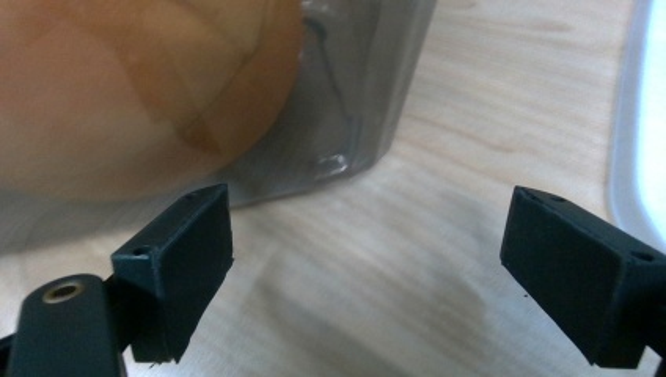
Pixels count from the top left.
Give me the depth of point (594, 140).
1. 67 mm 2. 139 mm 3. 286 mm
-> 2
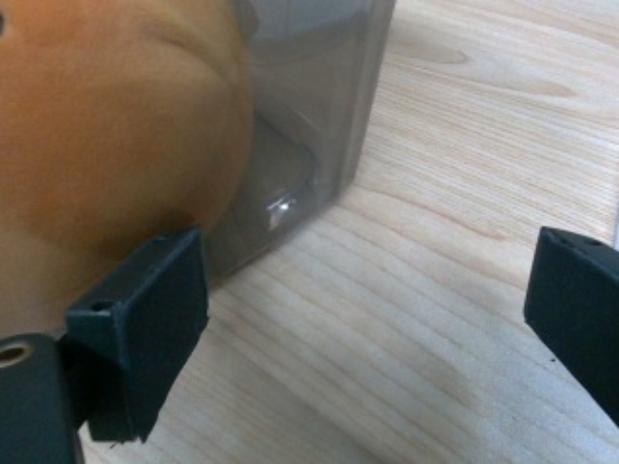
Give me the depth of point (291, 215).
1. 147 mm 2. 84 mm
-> 1
